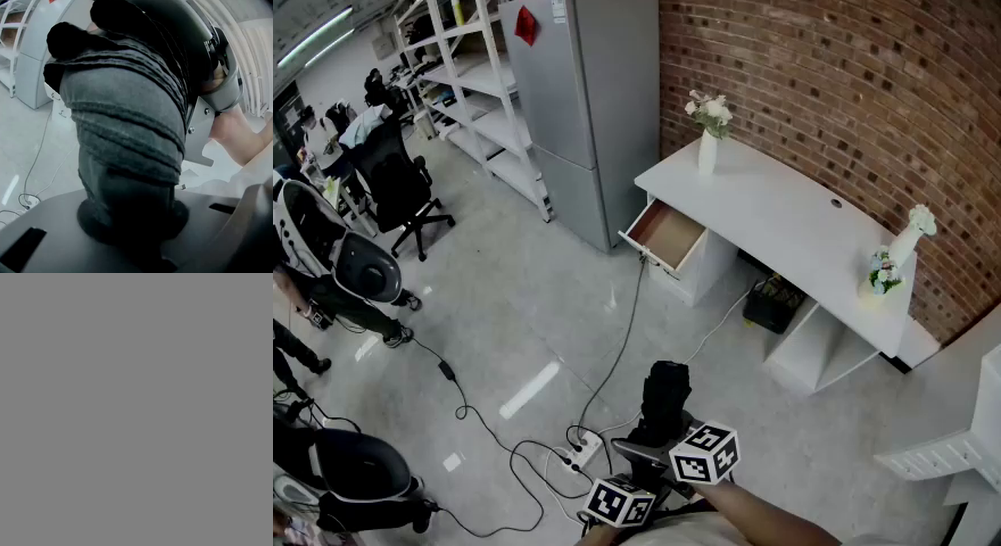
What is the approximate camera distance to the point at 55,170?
1.908ft

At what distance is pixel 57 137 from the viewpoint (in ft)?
2.561

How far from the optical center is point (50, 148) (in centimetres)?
66.0

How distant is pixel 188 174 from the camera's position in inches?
46.96

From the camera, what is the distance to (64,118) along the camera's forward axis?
2.740ft

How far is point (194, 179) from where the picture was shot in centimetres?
121.6

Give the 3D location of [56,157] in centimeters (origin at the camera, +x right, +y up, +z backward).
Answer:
(-82.6, -21.8, -66.0)

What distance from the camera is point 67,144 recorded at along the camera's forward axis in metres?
0.830

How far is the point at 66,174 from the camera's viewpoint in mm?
635

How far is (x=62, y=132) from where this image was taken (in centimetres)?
86.6
